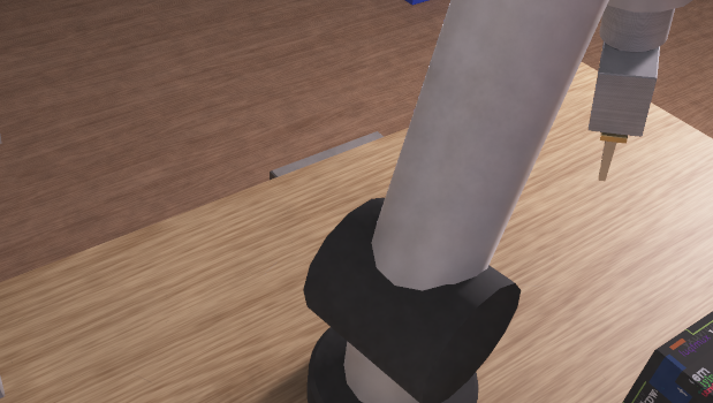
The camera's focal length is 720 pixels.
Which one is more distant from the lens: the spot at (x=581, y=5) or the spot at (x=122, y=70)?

The spot at (x=122, y=70).

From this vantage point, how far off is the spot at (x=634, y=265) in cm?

Approx. 73.5 centimetres.

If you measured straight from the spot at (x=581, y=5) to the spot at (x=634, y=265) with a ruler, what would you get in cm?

Approx. 43.2 centimetres.

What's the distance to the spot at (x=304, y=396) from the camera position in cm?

Approx. 58.1 centimetres.

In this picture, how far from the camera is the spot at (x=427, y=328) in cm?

Approx. 44.7 centimetres.

